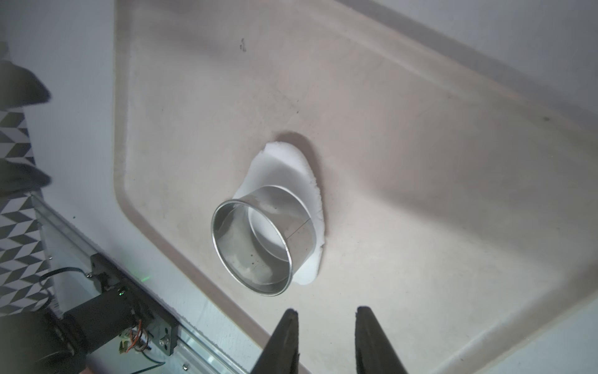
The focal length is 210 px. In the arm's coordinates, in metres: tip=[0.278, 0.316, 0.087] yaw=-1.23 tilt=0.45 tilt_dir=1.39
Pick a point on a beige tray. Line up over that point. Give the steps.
Beige tray: pixel (457, 177)
Spot straight below the gripper: (350, 244)
Offset right in the image ≈ 0.059 m
Offset up in the image ≈ 0.052 m
Image right, in the arm's axes = (cos(yaw), sin(yaw)) = (cos(-1.23), sin(-1.23)) = (0.334, -0.942)
Image up, in the arm's axes = (-sin(yaw), cos(yaw)) = (0.942, 0.334)
Move = offset right * image right + offset up * image up = 0.059 * (0.334, -0.942) + 0.052 * (0.942, 0.334) = (0.069, -0.038) m
New position = tip + move = (0.278, 0.316) + (0.069, -0.038) = (0.347, 0.278) m
Distance to move = sqrt(0.069^2 + (-0.038)^2) = 0.079 m
Lined up before moving (within 0.02 m)? 0.079 >= 0.02, so no
